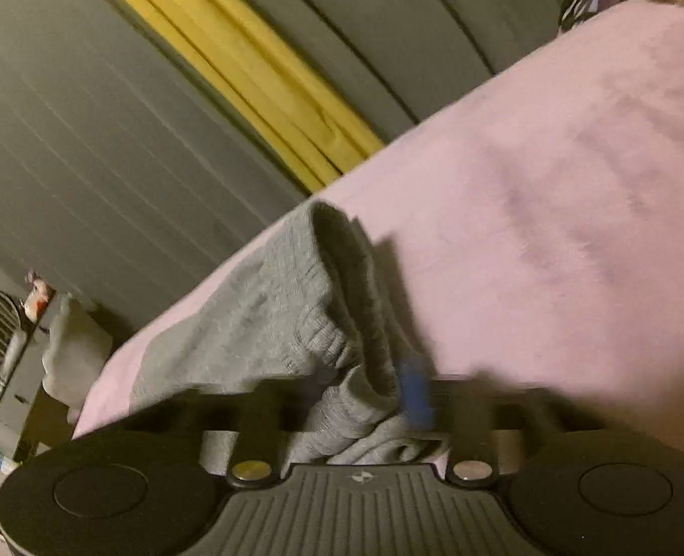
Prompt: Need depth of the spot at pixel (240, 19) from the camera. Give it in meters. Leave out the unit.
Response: 0.849

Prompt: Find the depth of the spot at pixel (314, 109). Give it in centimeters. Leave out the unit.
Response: 103.8

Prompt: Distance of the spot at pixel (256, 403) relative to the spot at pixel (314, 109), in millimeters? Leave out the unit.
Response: 1094

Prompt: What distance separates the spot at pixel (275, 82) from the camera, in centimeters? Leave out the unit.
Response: 96.8

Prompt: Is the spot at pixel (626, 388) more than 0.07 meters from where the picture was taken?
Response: yes

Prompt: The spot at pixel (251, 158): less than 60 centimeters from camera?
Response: no

